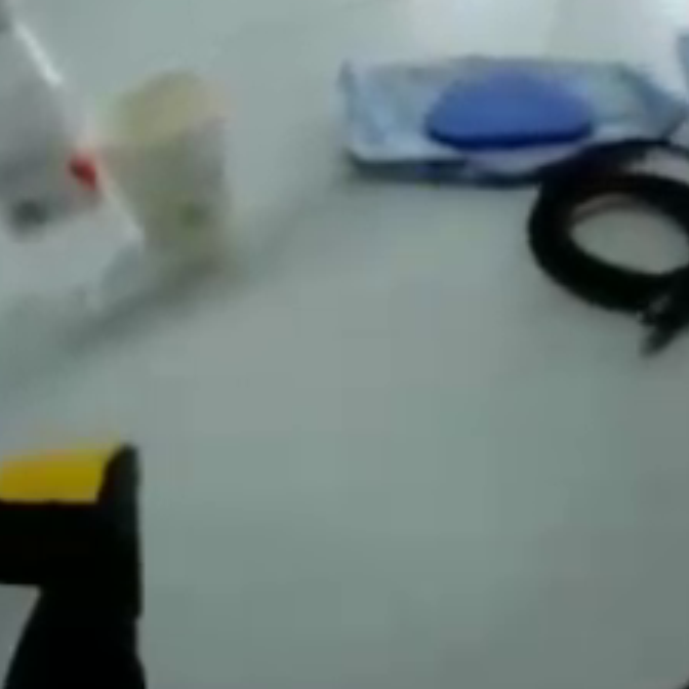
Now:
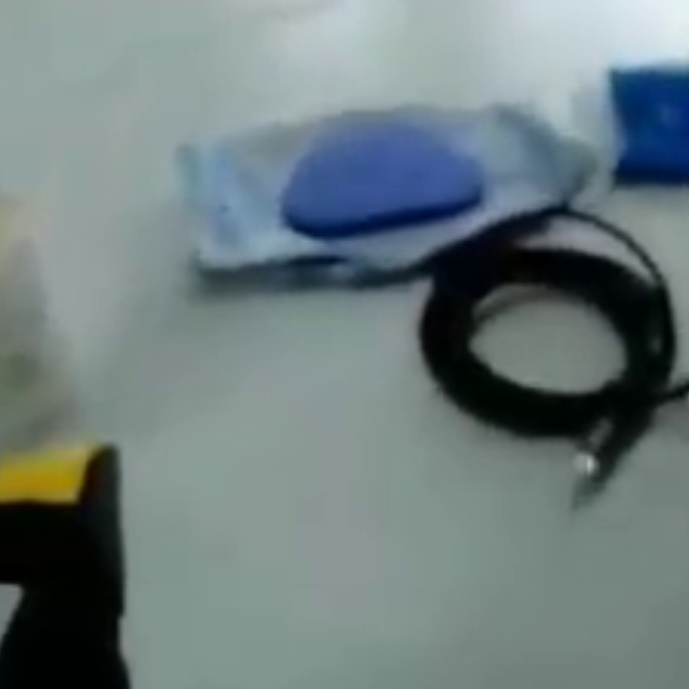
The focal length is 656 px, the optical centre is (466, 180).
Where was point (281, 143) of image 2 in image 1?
[428, 75]
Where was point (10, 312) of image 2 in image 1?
[198, 165]
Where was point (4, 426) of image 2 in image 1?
[174, 262]
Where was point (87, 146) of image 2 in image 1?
[256, 72]
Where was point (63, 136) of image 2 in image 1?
[233, 64]
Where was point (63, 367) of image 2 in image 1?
[230, 222]
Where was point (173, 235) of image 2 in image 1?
[332, 138]
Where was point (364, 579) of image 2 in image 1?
[456, 396]
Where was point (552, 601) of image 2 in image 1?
[607, 432]
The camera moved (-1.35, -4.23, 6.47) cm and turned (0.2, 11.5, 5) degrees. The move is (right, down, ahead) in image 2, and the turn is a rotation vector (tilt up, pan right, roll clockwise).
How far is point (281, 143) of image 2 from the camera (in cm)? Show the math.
Match in image 1: (428, 75)
Lens distortion: small
Without the rotation = (428, 75) rotated by (-0.2, -11.5, -5) degrees = (283, 84)
Disparity in y = 84 - 143 = -59 px
Pixels from centre = 84 - 180 = -96 px
Depth = (focal length · move down - pixels from centre · move ahead) / disparity = (656 · (-4.23) - (-96) · 6.47) / (-59) = (-2774.88 - (-621.12)) / (-59) = -2153.76 / (-59) = 36.5 cm
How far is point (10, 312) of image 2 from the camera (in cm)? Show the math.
Match in image 1: (198, 165)
Lens distortion: too large to triangulate
Depth ≈ 19.2 cm
